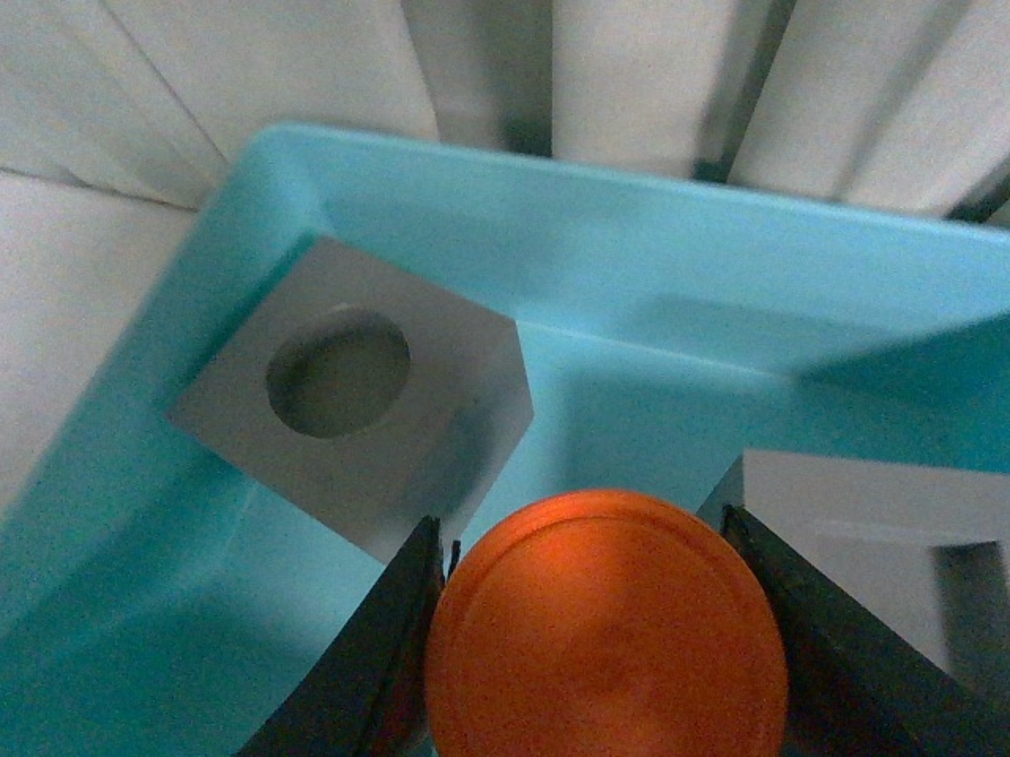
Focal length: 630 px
the round-recess cube physical width	0.11 m
spatial distance the orange cylinder at pixel (606, 633) to the round-recess cube at pixel (354, 402)	0.15 m
the orange cylinder observed depth	0.08 m
